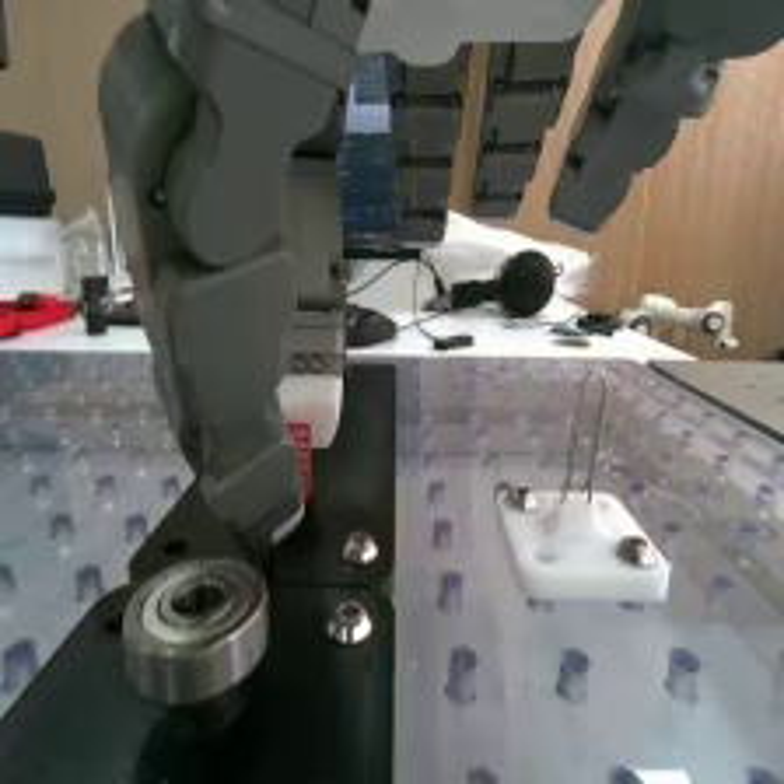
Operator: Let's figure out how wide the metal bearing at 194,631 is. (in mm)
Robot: 23 mm wide.
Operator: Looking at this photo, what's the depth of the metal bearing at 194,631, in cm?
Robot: It's about 7.8 cm away.
